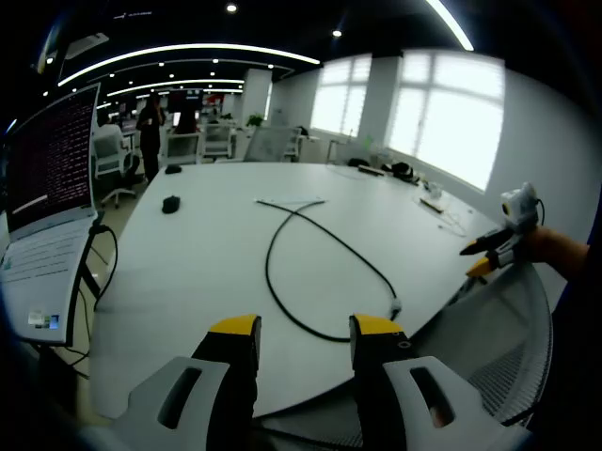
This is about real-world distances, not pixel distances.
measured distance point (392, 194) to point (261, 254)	89.0 centimeters
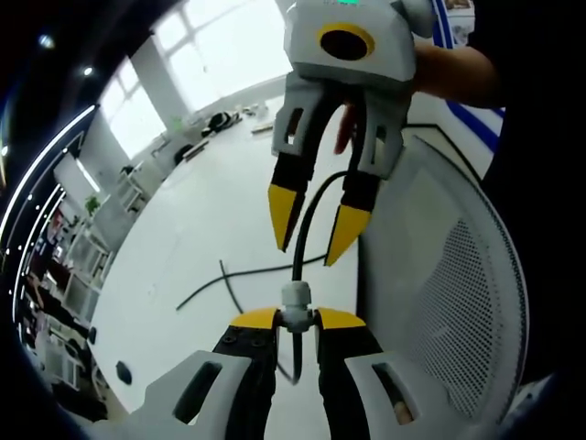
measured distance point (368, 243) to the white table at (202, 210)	56.9 centimeters
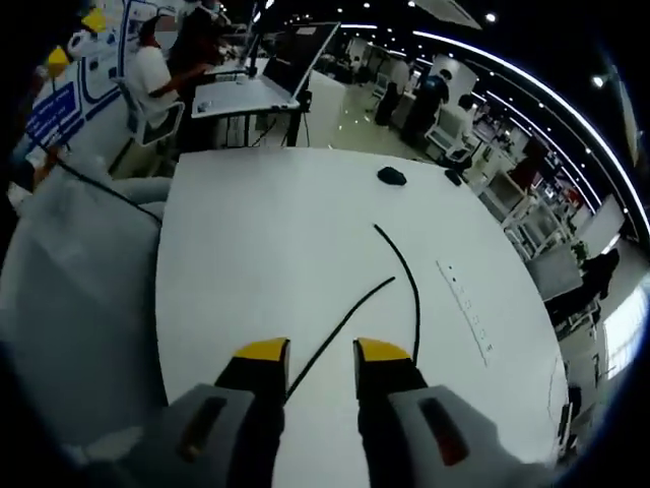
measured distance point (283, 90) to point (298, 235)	39.4 centimeters
